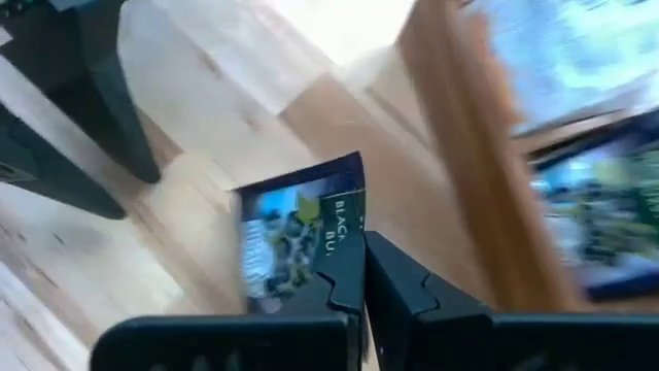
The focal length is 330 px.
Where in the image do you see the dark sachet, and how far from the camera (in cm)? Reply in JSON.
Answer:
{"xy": [293, 245], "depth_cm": 13.1}

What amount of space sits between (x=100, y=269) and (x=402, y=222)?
0.14m

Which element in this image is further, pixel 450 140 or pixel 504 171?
pixel 450 140

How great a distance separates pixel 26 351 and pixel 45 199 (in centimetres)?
6.6

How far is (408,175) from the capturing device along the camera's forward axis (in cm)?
17.4

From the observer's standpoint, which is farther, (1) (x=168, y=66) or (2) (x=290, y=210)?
(1) (x=168, y=66)

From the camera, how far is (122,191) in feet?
0.52

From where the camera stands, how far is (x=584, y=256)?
139 millimetres

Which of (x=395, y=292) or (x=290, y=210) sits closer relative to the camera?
(x=395, y=292)

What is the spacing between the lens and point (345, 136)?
0.17 m

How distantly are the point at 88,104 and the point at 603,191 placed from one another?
0.21 meters

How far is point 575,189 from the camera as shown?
0.444ft

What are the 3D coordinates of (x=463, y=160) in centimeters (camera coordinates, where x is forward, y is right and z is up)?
(16.0, 6.1, 1.3)

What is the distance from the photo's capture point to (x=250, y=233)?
0.15 m

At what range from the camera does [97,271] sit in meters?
0.15

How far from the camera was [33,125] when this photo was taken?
159 mm

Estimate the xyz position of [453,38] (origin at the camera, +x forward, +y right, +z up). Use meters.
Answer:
(0.142, 0.050, 0.063)

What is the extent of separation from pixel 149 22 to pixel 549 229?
21.3 cm
